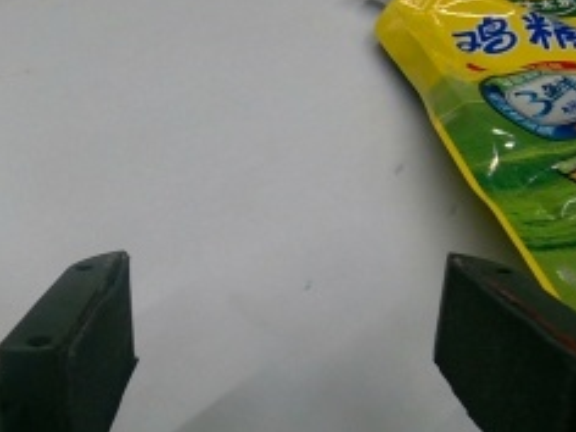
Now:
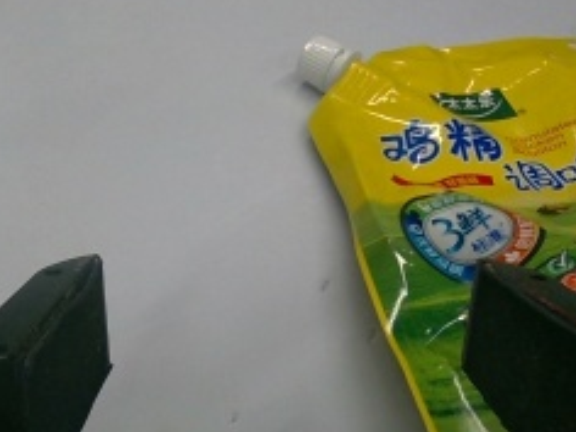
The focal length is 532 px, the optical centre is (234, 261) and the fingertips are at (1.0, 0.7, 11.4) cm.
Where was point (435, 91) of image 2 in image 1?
out of view
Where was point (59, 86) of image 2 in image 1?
[123, 16]
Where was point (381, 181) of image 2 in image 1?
[455, 66]
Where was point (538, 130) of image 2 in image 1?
out of view
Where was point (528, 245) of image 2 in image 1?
out of view
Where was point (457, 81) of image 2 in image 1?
out of view
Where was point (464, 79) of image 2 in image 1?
out of view
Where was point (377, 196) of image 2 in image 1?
[452, 74]
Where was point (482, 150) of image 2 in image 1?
[564, 38]
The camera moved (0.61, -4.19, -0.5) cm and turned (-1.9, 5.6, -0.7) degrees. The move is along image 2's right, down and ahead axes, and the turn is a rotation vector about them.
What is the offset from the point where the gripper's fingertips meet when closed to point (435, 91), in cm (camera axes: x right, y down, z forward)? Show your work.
In image 1: out of view, so can't triangulate
Depth ≈ 22.5 cm
Right of the camera = (x − centre x) × depth ÷ focal length = (435 − 234) × 22.5 ÷ 532 = 8.5 cm
Down from the camera = (y − centre y) × depth ÷ focal length = (91 − 261) × 22.5 ÷ 532 = -7.2 cm
From the fingertips = (right, down, depth) − fingertips = (8.5, -7.2, 22.5) − (1.0, 0.7, 11.4) = (7.5, -7.9, 11.1) cm
If I closed now, would that point be between the fingertips? no
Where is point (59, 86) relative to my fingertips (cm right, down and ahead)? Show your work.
In image 1: (123, 16)
Lens distortion: small
Without the rotation = (123, 16) rotated by (1.9, -5.6, 0.7) degrees = (68, -14)
Parallax in y = -14 − 86 = -100 px
Pixels from centre = -14 − 261 = -275 px
Depth = (focal length × move down − pixels from centre × move ahead) ÷ parallax = (532 × (-4.19) − (-275) × (-0.5)) ÷ (-100) = (-2229.08 − 137.5) ÷ (-100) = -2366.58 ÷ (-100) = 23.7 cm
Right of the camera = (x − centre x) × depth ÷ focal length = (59 − 234) × 23.7 ÷ 532 = -7.8 cm
Down from the camera = (y − centre y) × depth ÷ focal length = (86 − 261) × 23.7 ÷ 532 = -7.8 cm
From the fingertips = (right, down, depth) − fingertips = (-7.8, -7.8, 23.7) − (1.0, 0.7, 11.4) = (-8.8, -8.5, 12.3) cm
If I closed now, would that point be between the fingertips? no
